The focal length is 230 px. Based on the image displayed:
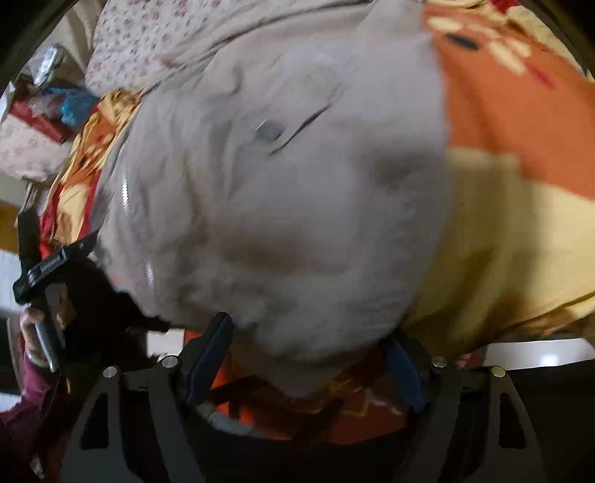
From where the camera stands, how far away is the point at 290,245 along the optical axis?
0.105 metres

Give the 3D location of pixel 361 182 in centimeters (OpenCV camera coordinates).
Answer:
(2.5, -3.0, 9.1)

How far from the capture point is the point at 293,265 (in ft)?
0.351

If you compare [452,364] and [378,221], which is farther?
[378,221]

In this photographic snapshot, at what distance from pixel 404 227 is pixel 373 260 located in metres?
0.019

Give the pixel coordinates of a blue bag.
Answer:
(74, 104)

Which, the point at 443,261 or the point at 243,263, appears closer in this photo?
the point at 443,261

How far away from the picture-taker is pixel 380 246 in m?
0.088

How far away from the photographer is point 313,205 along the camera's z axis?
3.88 inches

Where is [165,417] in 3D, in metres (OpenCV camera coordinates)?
(-0.038, 0.046, 0.044)

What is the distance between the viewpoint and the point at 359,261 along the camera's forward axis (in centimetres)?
9.2

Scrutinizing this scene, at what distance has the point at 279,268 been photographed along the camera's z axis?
0.363 ft

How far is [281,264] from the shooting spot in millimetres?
110

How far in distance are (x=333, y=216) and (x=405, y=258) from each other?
0.035m

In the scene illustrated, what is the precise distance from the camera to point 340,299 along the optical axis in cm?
9.4

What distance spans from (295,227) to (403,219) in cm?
4.7

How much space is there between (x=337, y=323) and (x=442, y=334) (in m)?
0.052

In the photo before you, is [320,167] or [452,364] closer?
[452,364]
